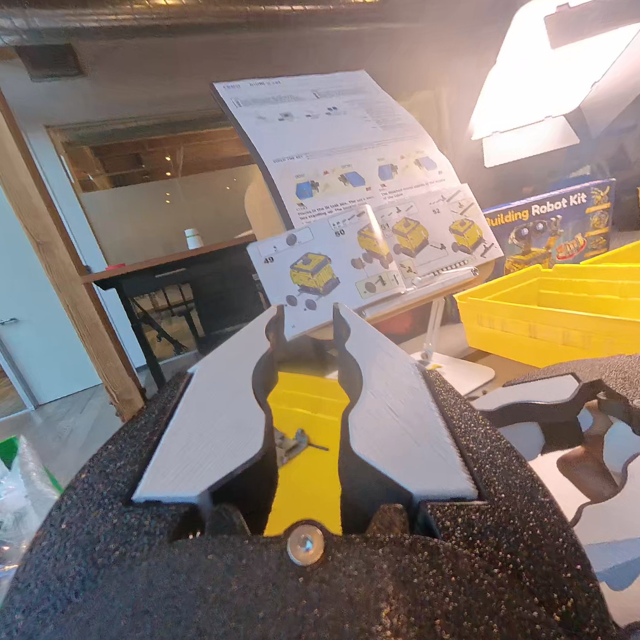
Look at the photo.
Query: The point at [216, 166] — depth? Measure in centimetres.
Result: 383.2 cm
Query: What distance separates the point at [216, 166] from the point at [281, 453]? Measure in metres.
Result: 4.099 m
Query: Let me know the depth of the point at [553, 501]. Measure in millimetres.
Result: 61 mm
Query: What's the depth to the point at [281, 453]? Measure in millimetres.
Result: 407 mm
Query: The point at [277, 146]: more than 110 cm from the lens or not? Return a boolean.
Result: False
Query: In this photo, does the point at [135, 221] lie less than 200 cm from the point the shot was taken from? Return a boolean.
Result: False
